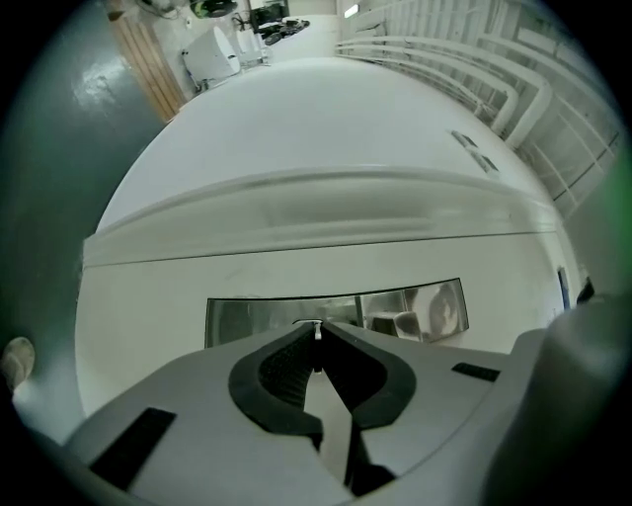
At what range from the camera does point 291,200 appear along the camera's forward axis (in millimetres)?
188

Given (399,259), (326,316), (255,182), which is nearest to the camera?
(326,316)

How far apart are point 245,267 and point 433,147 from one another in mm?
445

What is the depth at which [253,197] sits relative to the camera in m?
0.189

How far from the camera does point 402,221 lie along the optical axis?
183 mm

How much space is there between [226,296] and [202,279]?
0.050 meters

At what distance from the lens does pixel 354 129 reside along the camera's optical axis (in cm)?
25.5

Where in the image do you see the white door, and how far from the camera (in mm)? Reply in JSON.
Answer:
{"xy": [296, 262], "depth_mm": 175}

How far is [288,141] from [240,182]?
0.470 feet

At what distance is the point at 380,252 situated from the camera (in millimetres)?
175

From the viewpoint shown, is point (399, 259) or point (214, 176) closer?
point (399, 259)

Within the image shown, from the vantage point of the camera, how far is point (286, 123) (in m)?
0.273

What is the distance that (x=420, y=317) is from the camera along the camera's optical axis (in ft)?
0.457

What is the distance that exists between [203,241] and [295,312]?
0.165 m

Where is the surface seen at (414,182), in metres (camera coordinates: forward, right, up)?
(0.186, 0.146, 0.101)

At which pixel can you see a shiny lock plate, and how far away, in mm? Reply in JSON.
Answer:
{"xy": [247, 318], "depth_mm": 150}

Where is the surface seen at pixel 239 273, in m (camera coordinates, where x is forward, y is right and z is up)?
(0.173, -0.094, -0.028)

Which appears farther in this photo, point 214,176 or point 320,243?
point 214,176

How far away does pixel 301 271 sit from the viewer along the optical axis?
171mm
